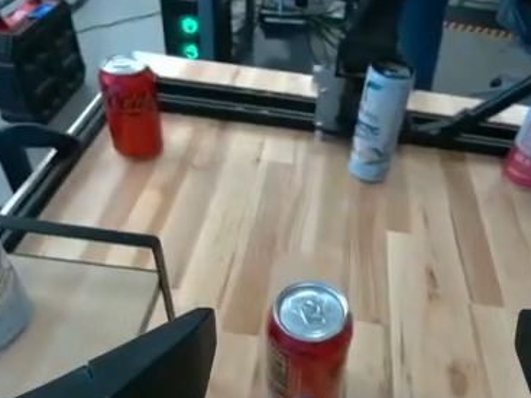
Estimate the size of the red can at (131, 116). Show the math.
True size ~ 12.6 cm
Edges: (124, 56), (137, 157)
Apparent size = sqrt((137 - 124)**2 + (157 - 56)**2) = 102 px
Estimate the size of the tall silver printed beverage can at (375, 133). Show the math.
True size ~ 15.5 cm
Edges: (364, 179), (394, 61)
Apparent size = sqrt((394 - 364)**2 + (179 - 61)**2) = 122 px
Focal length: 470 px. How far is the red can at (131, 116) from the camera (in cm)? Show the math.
Distance from the camera = focal length * true size / apparent size = 470 * 12.6 / 102 = 58.1 cm
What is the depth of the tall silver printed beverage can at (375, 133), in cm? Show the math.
Distance from the camera = focal length * true size / apparent size = 470 * 15.5 / 122 = 59.7 cm
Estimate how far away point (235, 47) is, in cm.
251.8
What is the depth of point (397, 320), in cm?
49.8
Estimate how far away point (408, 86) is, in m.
0.56
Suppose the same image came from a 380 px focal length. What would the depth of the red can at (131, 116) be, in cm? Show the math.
Distance from the camera = focal length * true size / apparent size = 380 * 12.6 / 102 = 46.9 cm
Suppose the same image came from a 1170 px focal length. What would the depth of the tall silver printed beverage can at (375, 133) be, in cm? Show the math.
Distance from the camera = focal length * true size / apparent size = 1170 * 15.5 / 122 = 148.6 cm
